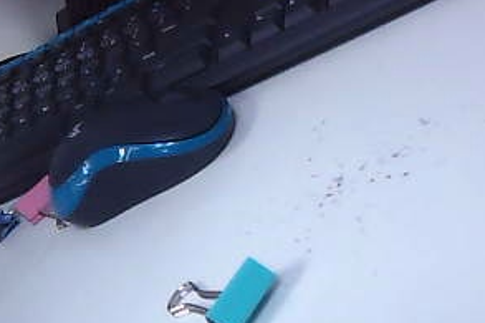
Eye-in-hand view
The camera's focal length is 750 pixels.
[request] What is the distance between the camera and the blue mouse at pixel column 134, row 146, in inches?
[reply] 13.3 in
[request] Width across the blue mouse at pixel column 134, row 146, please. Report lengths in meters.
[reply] 0.050 m
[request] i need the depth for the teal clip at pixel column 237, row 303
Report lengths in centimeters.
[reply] 24.2 cm
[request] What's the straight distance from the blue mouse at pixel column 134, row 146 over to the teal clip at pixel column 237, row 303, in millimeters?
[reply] 126 mm
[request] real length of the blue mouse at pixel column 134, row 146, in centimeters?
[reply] 9.3 cm
